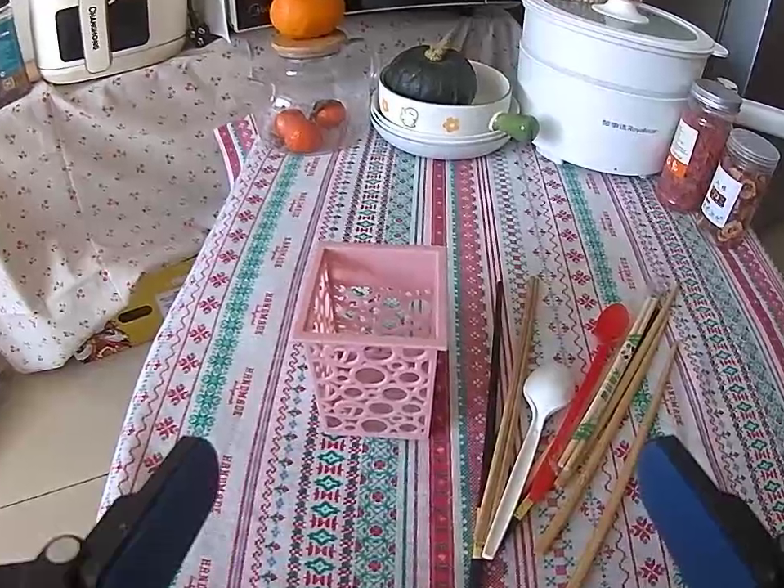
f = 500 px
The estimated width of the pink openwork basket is 7.5 cm.
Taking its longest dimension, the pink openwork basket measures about 11.6 cm.
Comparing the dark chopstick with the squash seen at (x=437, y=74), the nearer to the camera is the dark chopstick.
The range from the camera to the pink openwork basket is 31.6 cm.
